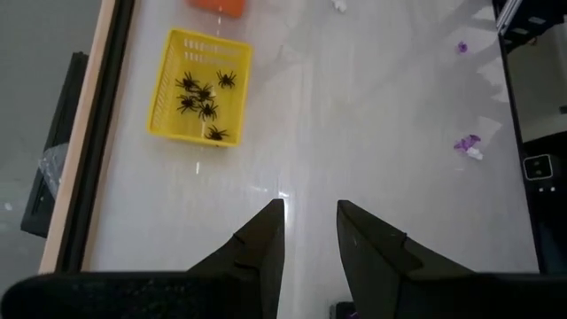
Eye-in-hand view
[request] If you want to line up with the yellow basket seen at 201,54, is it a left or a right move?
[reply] left
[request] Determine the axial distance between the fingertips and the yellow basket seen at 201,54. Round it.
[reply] approx. 14 in
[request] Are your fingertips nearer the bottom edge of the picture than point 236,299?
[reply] no
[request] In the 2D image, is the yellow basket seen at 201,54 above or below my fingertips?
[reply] above
